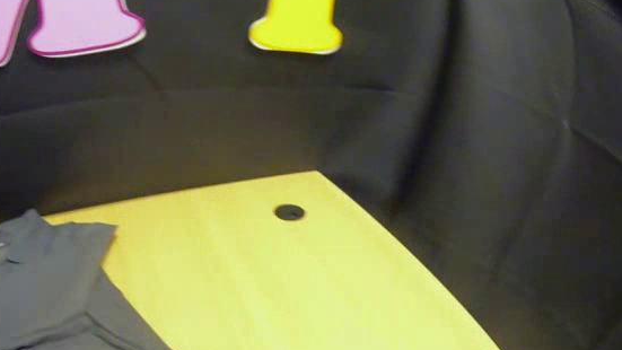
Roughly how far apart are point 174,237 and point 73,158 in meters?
0.222

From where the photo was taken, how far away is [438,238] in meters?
0.732

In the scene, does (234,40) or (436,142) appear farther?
(436,142)

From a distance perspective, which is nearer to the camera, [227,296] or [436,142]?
[227,296]

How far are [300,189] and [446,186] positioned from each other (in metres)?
0.308

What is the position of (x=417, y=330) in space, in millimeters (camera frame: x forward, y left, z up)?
(404, -148, -199)

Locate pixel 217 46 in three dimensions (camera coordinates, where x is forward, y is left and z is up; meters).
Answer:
(0.490, 0.115, 0.215)

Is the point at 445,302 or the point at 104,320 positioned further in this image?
the point at 445,302

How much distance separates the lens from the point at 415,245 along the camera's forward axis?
0.780 meters

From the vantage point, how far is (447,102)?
72.0 centimetres

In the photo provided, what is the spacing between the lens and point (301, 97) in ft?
2.047

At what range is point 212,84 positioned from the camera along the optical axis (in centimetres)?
52.7

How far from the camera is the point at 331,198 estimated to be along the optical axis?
0.690m

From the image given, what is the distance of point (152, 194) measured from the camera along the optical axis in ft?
2.046

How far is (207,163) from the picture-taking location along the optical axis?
0.631 meters

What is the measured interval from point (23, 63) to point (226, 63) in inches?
11.28

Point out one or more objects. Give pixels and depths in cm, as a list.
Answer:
- grey long-sleeved shirt [28,348]: 27.1 cm
- yellow wooden table [344,314]: 41.7 cm

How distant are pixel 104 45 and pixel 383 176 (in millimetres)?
604
